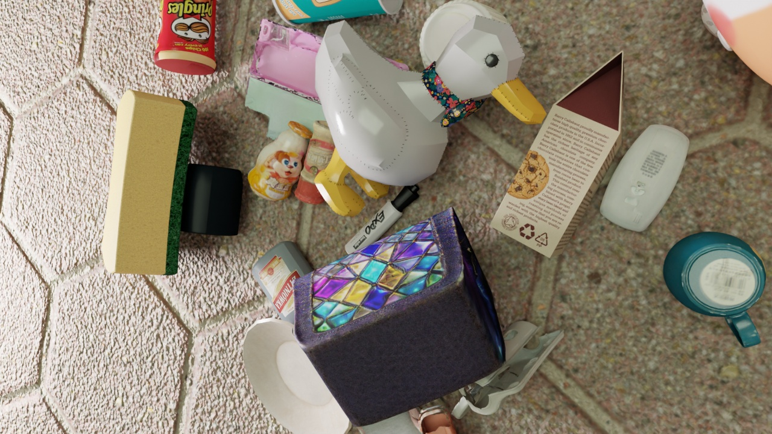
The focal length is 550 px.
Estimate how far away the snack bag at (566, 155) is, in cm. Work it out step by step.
Edge pixels: (622, 52), (521, 242)
Actual span ≈ 22.8 cm
Apparent span = √((622 - 521)² + (242 - 52)²) = 215 px
Distance = focal length · actual span / apparent span = 550 · 22.8 / 215 = 58.3 cm
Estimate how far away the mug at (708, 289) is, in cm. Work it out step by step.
Edge pixels: (743, 240), (743, 346)
Actual span ≈ 10.1 cm
Apparent span = 346 - 240 = 106 px
Distance = focal length · actual span / apparent span = 550 · 10.1 / 106 = 52.4 cm
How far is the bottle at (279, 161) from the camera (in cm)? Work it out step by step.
Edge pixels: (300, 123), (262, 198)
Actual span ≈ 11.3 cm
Apparent span = √((300 - 262)² + (198 - 123)²) = 84 px
Distance = focal length · actual span / apparent span = 550 · 11.3 / 84 = 74.0 cm
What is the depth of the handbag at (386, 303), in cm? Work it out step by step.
Edge pixels: (310, 361), (487, 282)
Actual span ≈ 21.4 cm
Apparent span = √((487 - 310)² + (361 - 282)²) = 194 px
Distance = focal length · actual span / apparent span = 550 · 21.4 / 194 = 60.7 cm
